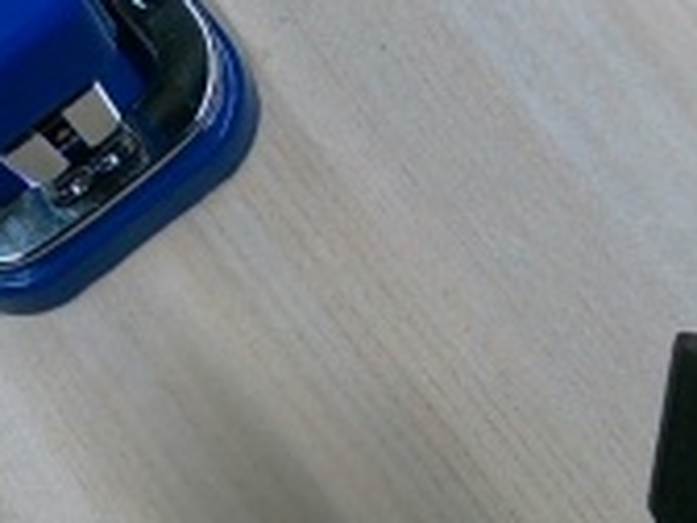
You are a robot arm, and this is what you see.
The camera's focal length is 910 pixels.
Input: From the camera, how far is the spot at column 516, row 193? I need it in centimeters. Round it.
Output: approx. 15 cm
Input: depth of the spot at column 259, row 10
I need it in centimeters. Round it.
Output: approx. 15 cm
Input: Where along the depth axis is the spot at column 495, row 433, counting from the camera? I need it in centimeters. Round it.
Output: approx. 14 cm
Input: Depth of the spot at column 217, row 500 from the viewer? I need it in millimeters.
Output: approx. 138 mm
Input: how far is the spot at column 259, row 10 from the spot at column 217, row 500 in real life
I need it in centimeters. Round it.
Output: approx. 8 cm
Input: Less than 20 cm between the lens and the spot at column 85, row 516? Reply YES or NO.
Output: YES
